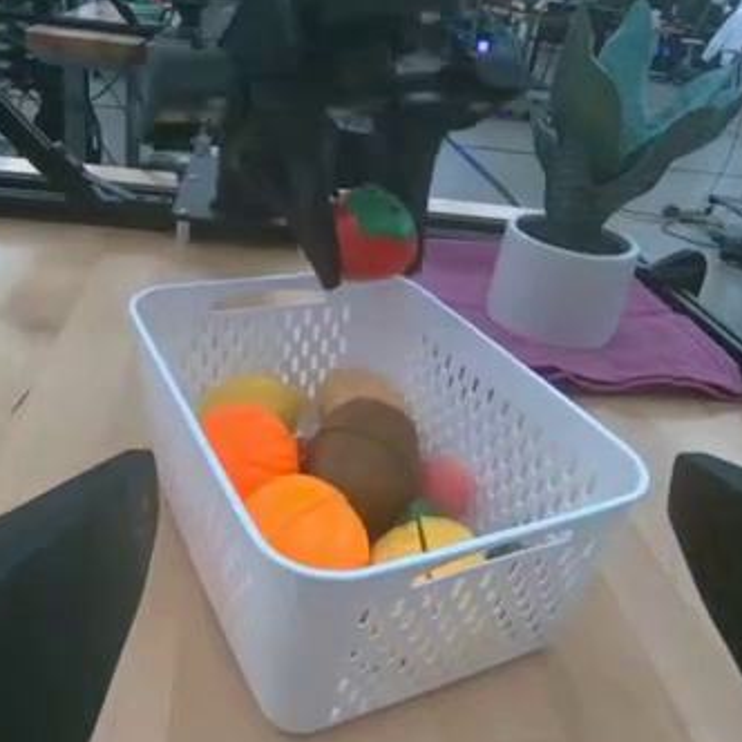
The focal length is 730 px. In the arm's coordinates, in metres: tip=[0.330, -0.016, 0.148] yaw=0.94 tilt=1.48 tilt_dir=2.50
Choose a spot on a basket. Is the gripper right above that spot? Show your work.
Basket: at (349, 638)
Where the gripper would land: below the image
Gap right in the image ≈ 0.010 m
Gap up in the image ≈ 0.074 m
Image right, in the arm's axes = (cos(yaw), sin(yaw)) = (cos(0.94), sin(0.94)) = (0.590, 0.808)
Image up, in the arm's axes = (-sin(yaw), cos(yaw)) = (-0.808, 0.590)
Move = gap right × image right + gap up × image up = 0.010 × (0.590, 0.808) + 0.074 × (-0.808, 0.590) = (-0.054, 0.052) m
Goal = tip + move = (0.330, -0.016) + (-0.054, 0.052) = (0.276, 0.036) m
Distance to move = √((-0.054)² + 0.052²) = 0.075 m
Lined up (within 0.02 m)? 0.075 ≥ 0.02, so no
